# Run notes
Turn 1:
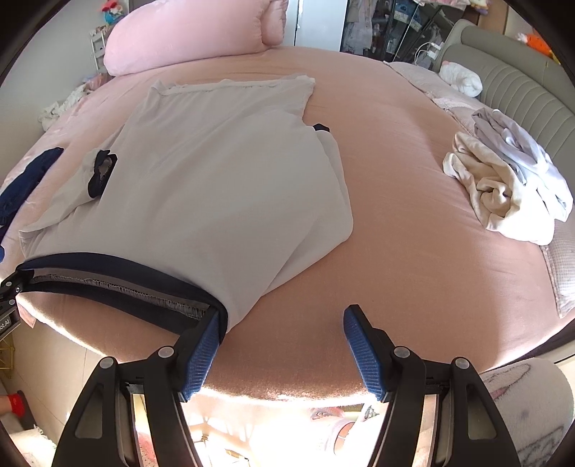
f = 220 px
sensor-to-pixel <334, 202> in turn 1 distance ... 15.4cm.
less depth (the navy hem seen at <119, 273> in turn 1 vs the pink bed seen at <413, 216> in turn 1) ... The navy hem.
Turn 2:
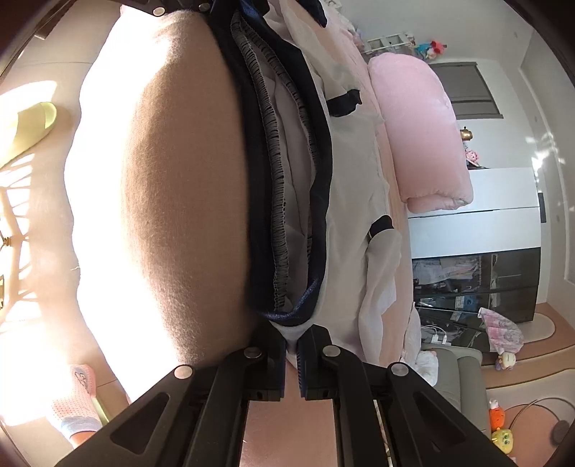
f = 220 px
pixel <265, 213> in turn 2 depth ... 9.0cm.
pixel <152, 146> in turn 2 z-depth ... 6.1cm.
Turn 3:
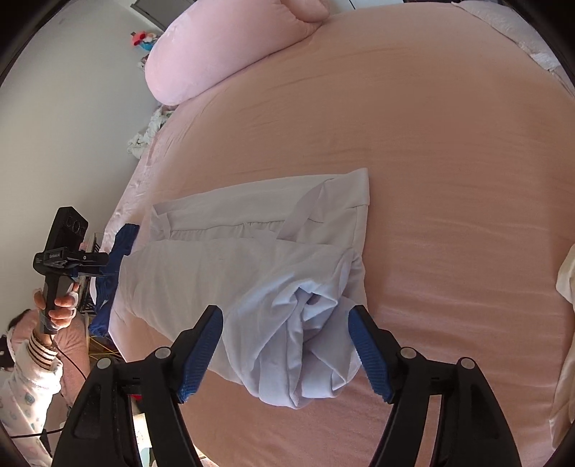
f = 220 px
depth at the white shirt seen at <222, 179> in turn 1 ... 15.3cm.
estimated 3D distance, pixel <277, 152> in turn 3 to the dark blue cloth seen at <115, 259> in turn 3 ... 48.7cm.
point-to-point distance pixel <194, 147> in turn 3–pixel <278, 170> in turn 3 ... 34.1cm.
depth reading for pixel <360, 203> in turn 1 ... 18.7cm.
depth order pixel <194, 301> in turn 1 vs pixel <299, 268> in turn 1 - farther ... Pixel <299, 268> in turn 1.
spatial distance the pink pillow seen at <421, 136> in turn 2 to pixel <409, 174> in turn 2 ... 18.1cm.
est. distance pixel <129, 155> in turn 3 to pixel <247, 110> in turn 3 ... 206.3cm.
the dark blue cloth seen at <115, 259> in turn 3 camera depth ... 44.5cm.
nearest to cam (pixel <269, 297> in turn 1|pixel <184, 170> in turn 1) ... Pixel <269, 297> in turn 1.
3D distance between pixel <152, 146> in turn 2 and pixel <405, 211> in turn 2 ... 123.9cm.
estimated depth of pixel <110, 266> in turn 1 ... 11.2cm.
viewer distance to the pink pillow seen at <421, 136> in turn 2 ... 72.3cm.
